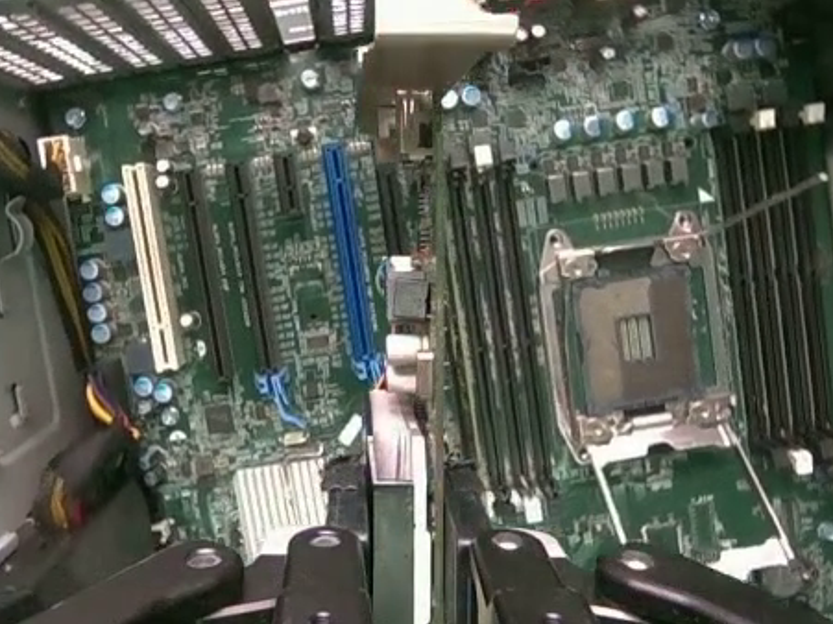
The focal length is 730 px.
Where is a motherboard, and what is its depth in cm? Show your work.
Location: (623, 198)
Endpoints: (131, 400), (832, 269)
Apparent span = sqrt((832 - 131)^2 + (400 - 269)^2) = 713 px
Physical span: about 30.6 cm
Distance = focal length * physical span / apparent span = 730 * 30.6 / 713 = 31.3 cm
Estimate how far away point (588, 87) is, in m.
0.31
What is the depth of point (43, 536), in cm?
24.5
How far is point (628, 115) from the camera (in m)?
0.30
